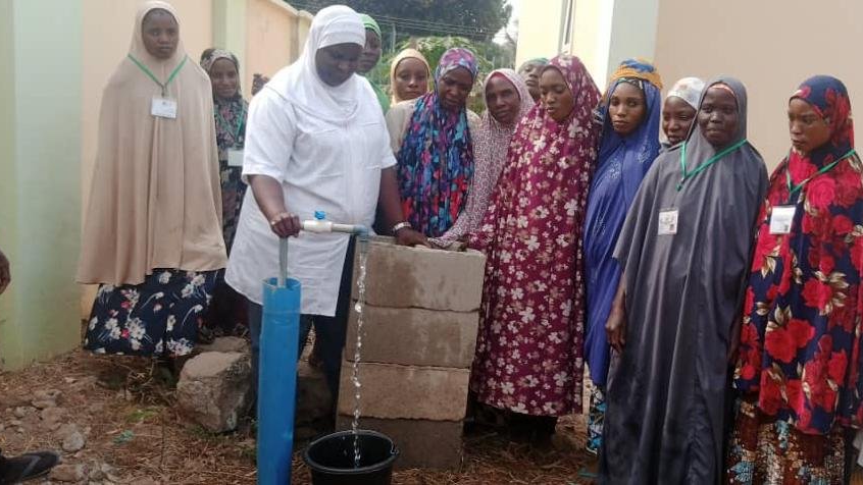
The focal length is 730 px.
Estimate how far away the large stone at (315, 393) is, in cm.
338.1
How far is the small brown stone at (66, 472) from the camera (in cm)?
281.8
